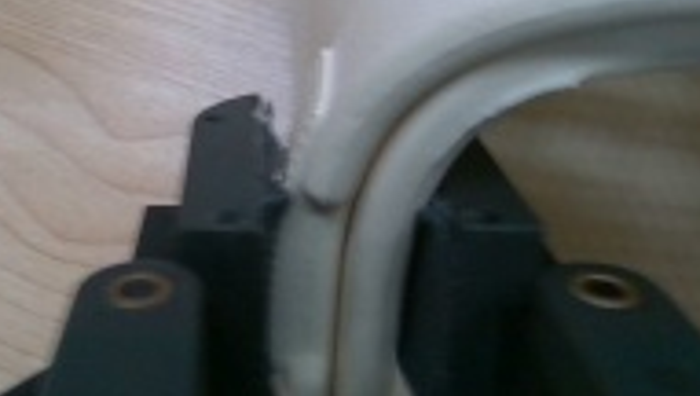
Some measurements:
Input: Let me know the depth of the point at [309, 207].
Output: 3.3 inches
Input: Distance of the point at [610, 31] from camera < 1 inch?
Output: No
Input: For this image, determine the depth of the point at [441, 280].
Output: 3.1 inches
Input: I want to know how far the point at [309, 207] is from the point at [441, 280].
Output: 0.6 inches
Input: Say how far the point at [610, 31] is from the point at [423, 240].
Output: 1.0 inches
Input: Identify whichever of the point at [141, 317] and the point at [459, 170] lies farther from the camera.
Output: The point at [459, 170]
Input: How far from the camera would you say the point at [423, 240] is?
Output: 3.2 inches
